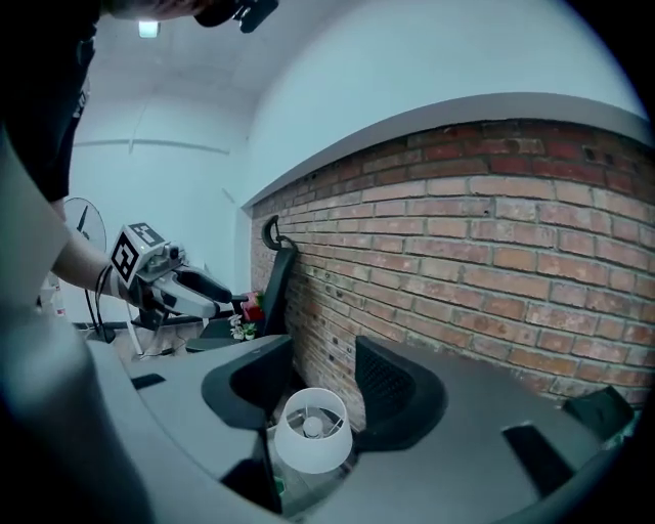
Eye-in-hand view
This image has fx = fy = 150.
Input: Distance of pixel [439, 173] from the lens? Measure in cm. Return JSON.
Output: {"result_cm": 36.0}
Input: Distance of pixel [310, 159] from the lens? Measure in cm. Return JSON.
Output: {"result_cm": 61.7}
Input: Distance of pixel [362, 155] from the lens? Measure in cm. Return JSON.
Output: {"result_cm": 56.3}
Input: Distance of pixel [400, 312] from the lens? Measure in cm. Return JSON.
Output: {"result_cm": 46.6}
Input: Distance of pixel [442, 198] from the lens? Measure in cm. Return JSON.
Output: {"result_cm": 36.3}
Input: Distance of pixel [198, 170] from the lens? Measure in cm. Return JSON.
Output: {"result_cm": 139.6}
